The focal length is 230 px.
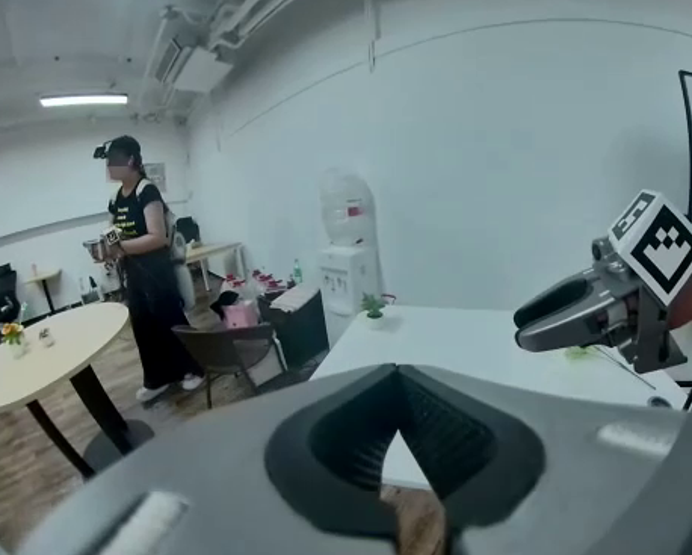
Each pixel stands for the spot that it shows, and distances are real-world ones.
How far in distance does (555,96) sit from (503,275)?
0.98 m

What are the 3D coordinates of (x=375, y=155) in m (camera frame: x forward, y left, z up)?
(1.326, -0.169, 0.785)

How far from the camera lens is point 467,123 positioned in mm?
912

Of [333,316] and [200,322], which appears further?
[200,322]

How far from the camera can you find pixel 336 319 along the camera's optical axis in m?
1.62

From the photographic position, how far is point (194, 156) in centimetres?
347.1

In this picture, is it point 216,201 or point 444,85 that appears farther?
point 216,201

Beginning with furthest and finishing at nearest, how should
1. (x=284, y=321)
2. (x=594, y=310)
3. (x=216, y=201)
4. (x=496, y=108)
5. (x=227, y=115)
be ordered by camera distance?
(x=216, y=201)
(x=227, y=115)
(x=284, y=321)
(x=496, y=108)
(x=594, y=310)

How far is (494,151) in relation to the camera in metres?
0.88

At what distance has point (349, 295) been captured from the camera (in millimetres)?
1465

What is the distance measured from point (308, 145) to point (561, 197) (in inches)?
69.61

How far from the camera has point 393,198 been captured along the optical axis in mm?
1346

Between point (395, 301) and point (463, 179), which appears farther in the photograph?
point (395, 301)

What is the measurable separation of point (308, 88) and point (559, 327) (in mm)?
2133

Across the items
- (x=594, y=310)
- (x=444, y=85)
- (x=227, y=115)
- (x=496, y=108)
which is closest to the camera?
(x=594, y=310)

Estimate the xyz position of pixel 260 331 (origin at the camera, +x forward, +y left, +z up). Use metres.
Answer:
(1.180, 0.443, -0.283)

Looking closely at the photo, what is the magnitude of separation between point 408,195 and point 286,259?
1447mm

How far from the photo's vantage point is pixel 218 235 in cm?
339.5

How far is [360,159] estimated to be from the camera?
4.629 ft

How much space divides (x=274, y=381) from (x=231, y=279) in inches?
44.86

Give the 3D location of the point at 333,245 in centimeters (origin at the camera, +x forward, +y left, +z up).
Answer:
(152.2, 8.8, 21.0)

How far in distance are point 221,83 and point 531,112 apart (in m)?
3.69

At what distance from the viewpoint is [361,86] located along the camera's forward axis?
1.22 meters
